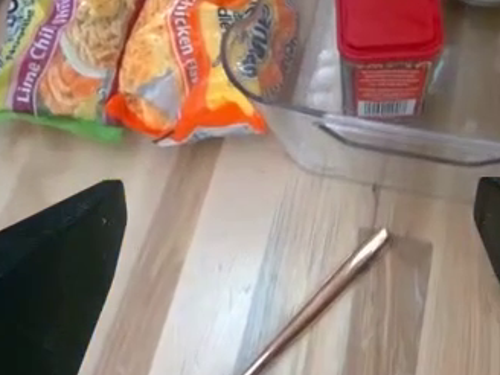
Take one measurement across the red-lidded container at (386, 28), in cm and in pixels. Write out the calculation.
True size ≈ 4.7 cm
Opposite edges: (338, 32), (441, 24)
Size in the image = √((441 - 338)² + (32 - 24)²) = 103 px
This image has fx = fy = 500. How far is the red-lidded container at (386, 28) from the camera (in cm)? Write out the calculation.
Distance from the camera = focal length × true size / size in the image = 500 × 4.7 / 103 = 22.8 cm
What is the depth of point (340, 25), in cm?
23.4
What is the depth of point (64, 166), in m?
0.323
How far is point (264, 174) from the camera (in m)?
0.297
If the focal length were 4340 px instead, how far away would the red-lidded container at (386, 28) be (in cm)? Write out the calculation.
Distance from the camera = focal length × true size / size in the image = 4340 × 4.7 / 103 = 198.0 cm
